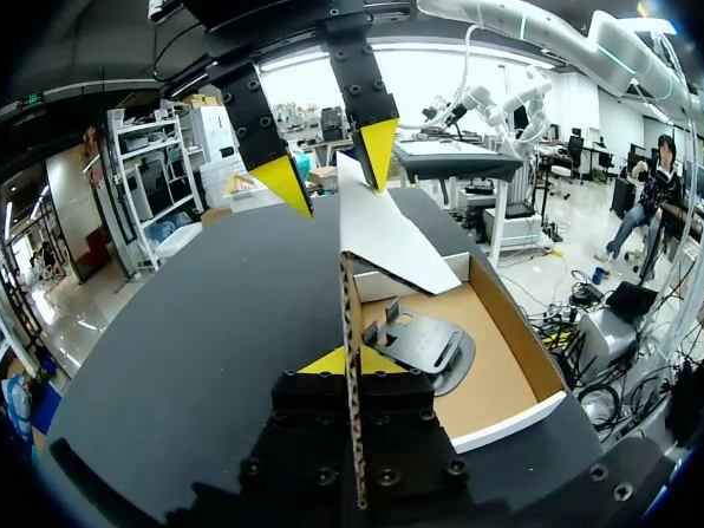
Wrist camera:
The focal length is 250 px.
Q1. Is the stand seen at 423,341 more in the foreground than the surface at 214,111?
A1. yes

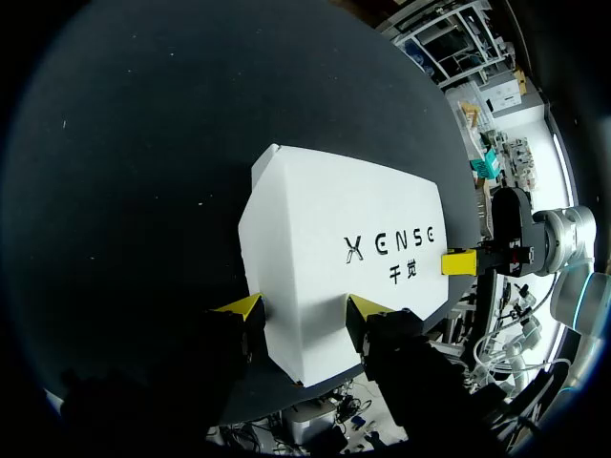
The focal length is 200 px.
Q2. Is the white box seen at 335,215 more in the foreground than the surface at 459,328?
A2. yes

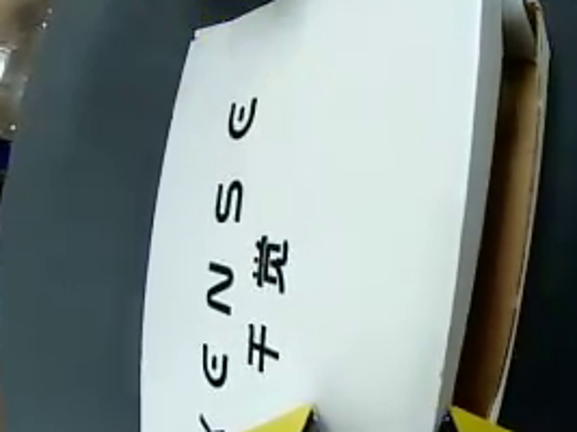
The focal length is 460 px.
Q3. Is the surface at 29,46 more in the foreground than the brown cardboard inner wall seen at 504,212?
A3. no

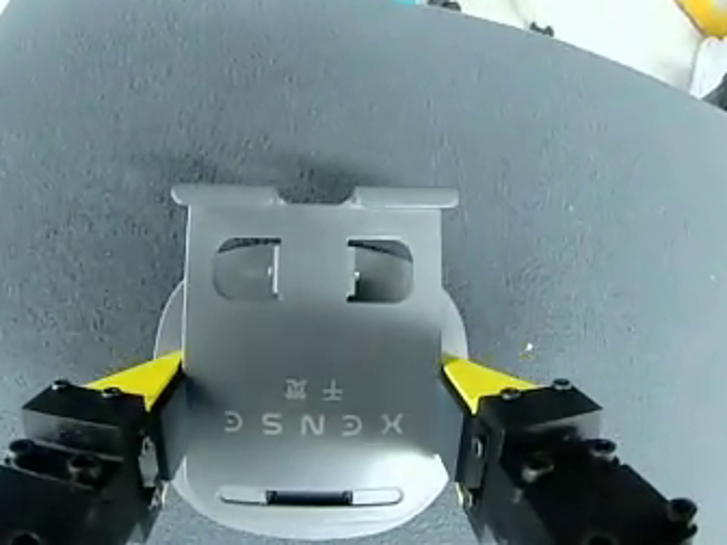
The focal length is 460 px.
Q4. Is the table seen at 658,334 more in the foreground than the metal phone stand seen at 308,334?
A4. no

